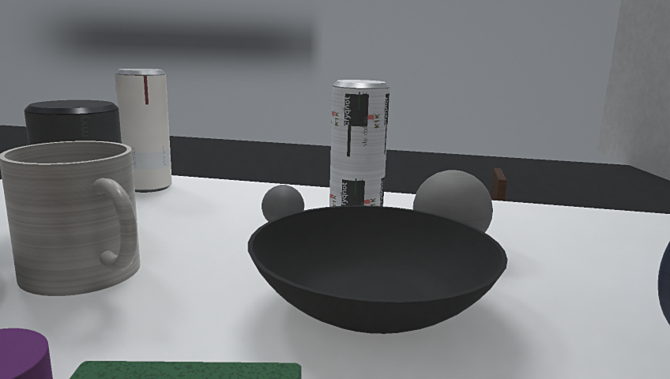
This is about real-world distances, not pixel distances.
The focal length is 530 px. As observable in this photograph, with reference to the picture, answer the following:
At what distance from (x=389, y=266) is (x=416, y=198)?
0.075 metres

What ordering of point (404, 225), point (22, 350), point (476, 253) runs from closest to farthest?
point (22, 350)
point (476, 253)
point (404, 225)

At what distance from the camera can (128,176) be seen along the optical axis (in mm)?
367

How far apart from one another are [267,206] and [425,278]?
0.545 ft

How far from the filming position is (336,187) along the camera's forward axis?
0.496 meters

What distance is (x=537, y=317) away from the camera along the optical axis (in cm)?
33.9

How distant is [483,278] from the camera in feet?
1.083

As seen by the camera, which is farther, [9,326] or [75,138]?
[75,138]

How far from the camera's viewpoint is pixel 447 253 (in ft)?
1.248

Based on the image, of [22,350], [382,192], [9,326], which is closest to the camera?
[22,350]

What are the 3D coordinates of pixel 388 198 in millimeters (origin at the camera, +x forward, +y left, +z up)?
(595, -60, -10)

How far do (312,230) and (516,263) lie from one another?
16.8 cm

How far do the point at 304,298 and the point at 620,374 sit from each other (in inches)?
6.85

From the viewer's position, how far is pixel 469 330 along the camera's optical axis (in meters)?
0.321

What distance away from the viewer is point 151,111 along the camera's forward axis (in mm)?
568

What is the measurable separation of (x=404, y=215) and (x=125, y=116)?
33.5 cm

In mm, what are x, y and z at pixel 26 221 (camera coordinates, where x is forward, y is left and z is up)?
(336, 197, -20)

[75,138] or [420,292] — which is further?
[75,138]

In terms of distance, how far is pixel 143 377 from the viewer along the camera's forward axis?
0.209m

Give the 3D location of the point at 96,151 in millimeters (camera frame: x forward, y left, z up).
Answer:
(402, 182, 29)

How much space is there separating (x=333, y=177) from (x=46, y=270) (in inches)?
9.92

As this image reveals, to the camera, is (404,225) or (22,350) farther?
(404,225)

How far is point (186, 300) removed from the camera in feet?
1.141
